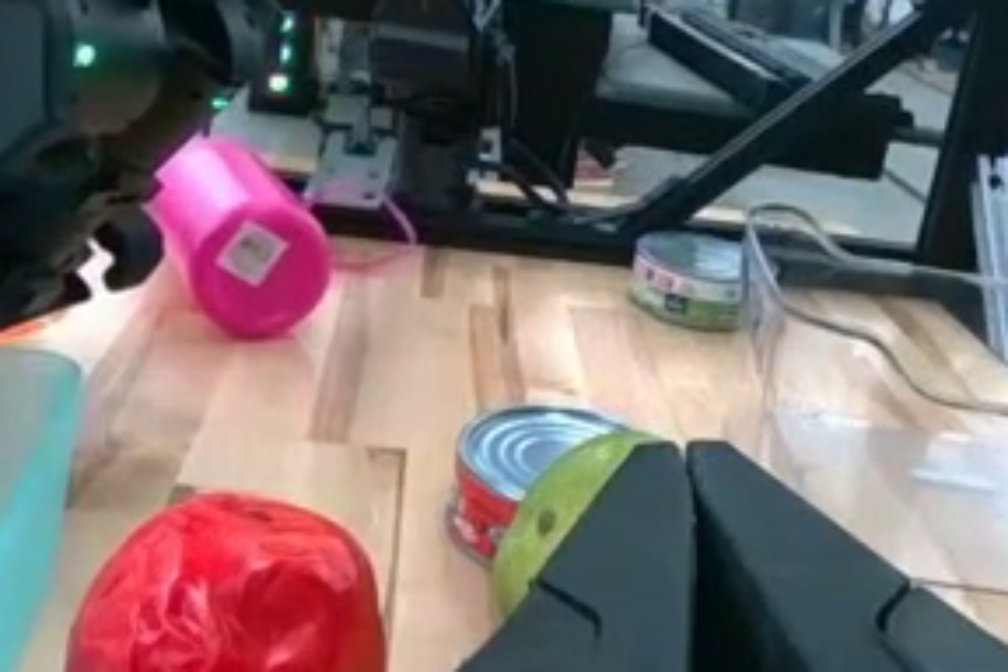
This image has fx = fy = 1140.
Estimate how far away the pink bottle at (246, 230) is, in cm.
56.2
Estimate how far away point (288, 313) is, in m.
0.571
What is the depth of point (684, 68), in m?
1.277
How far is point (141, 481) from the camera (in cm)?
43.6
